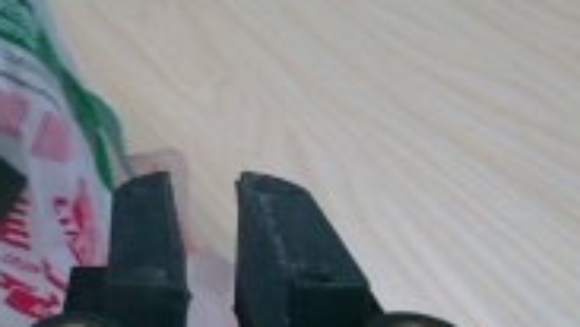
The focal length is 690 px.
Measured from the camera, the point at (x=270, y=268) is 8.3 centimetres away.
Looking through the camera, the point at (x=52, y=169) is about 15.4 centimetres away.
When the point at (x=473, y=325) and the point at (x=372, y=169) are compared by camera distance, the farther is the point at (x=372, y=169).
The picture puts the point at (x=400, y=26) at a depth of 43.0 centimetres.
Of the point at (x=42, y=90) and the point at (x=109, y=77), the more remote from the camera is the point at (x=109, y=77).
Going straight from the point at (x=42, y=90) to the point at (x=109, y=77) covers 26.2 centimetres.
